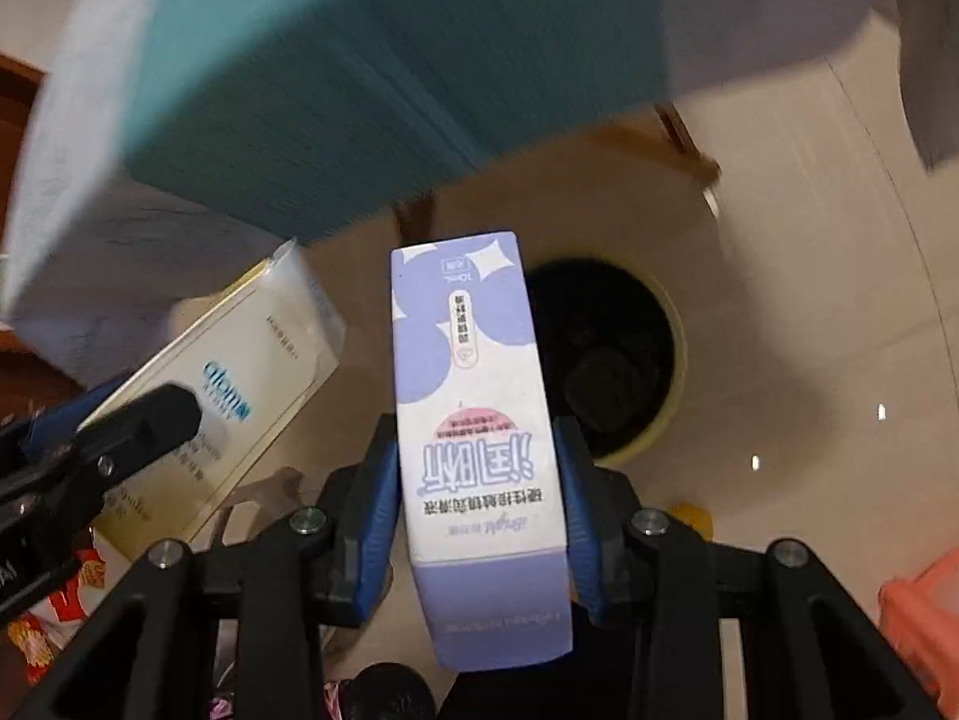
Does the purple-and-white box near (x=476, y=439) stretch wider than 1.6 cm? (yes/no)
Yes
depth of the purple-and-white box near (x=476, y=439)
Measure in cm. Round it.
10 cm
